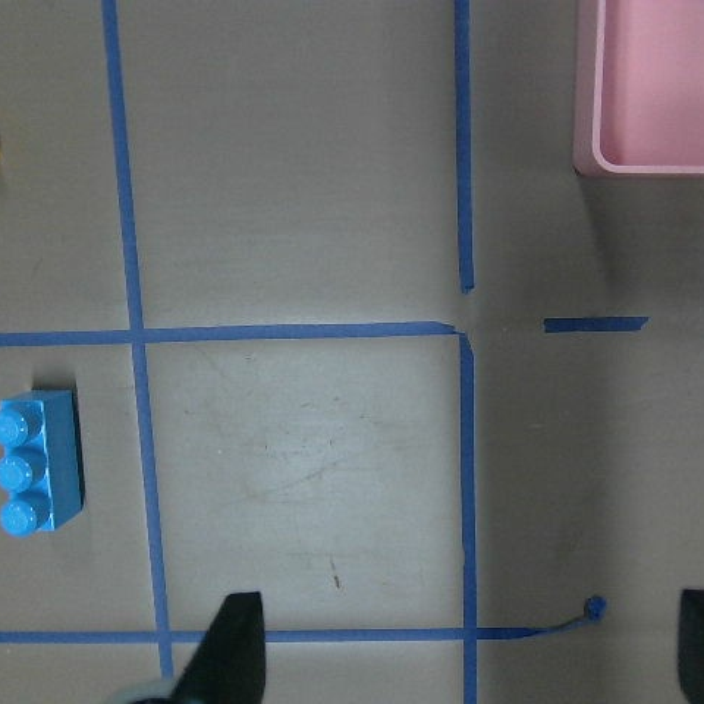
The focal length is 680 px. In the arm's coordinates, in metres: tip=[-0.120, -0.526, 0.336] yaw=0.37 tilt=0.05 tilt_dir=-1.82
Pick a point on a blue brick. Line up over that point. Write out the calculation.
Blue brick: pixel (38, 467)
Spot straight below the gripper: (453, 364)
Gap right in the picture: about -0.293 m
Gap up in the picture: about -0.065 m
Picture right, in the arm's axes = (cos(yaw), sin(yaw)) = (cos(0.37), sin(0.37)) = (0.932, 0.362)
Picture up, in the arm's axes = (-sin(yaw), cos(yaw)) = (-0.362, 0.932)
Move = gap right * picture right + gap up * picture up = -0.293 * (0.932, 0.362) + (-0.065) * (-0.362, 0.932) = (-0.250, -0.167) m
Target = tip + move = (-0.120, -0.526) + (-0.250, -0.167) = (-0.370, -0.693) m
Distance to move = sqrt((-0.250)^2 + (-0.167)^2) = 0.301 m
Lined up to begin with (within 0.02 m)? 0.301 >= 0.02, so no
